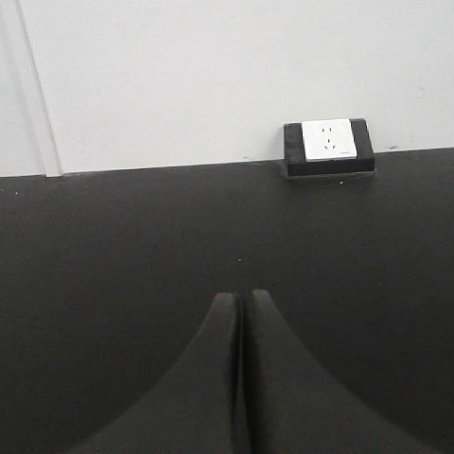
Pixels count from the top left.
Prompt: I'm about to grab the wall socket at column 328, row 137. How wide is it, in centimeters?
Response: Just about 8.4 cm.

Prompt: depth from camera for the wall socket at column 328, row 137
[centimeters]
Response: Close to 80.1 cm.

